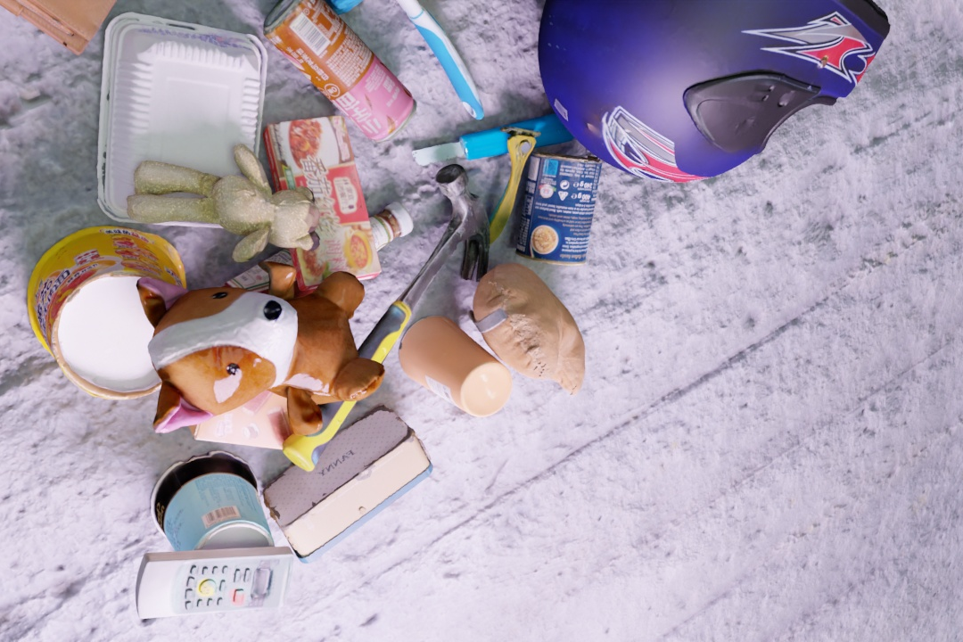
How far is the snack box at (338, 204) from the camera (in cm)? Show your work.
Endpoints: (319, 116), (360, 279)
Actual size ~ 15.3 cm
Size in the image = sqrt((360 - 319)**2 + (279 - 116)**2) = 168 px
Focal length ~ 820 px
Distance = focal length * actual size / size in the image = 820 * 15.3 / 168 = 74.7 cm
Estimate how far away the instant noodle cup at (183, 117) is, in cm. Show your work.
Endpoints: (129, 12), (127, 220)
Actual size ~ 17.6 cm
Size in the image = sqrt((129 - 127)**2 + (220 - 12)**2) = 208 px
Distance = focal length * actual size / size in the image = 820 * 17.6 / 208 = 69.4 cm
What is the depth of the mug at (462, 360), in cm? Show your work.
Endpoints: (406, 333), (508, 399)
Actual size ~ 12.6 cm
Size in the image = sqrt((508 - 406)**2 + (399 - 333)**2) = 121 px
Distance = focal length * actual size / size in the image = 820 * 12.6 / 121 = 85.4 cm
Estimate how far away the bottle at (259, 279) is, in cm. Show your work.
Endpoints: (232, 287), (407, 212)
Actual size ~ 18.2 cm
Size in the image = sqrt((407 - 232)**2 + (287 - 212)**2) = 190 px
Distance = focal length * actual size / size in the image = 820 * 18.2 / 190 = 78.5 cm
